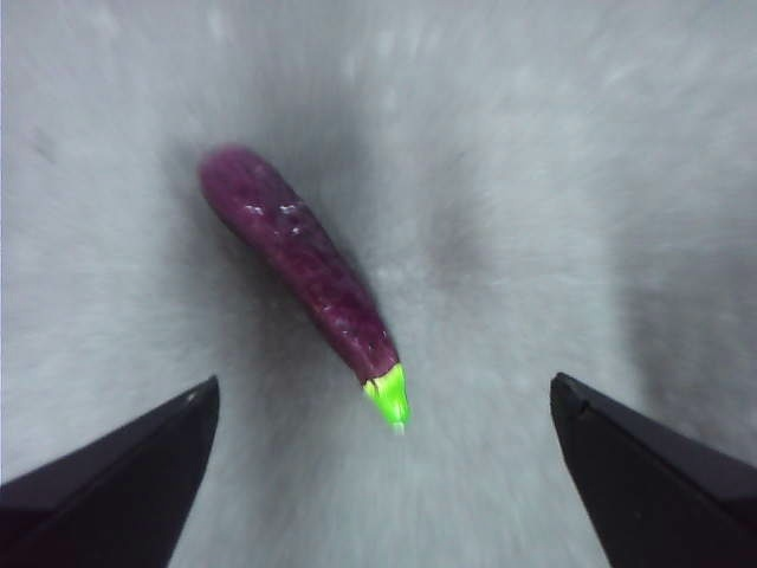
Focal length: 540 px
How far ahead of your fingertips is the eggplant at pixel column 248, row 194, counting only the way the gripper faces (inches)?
Roughly 6.6 in
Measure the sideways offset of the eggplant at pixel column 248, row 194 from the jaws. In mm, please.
73 mm left
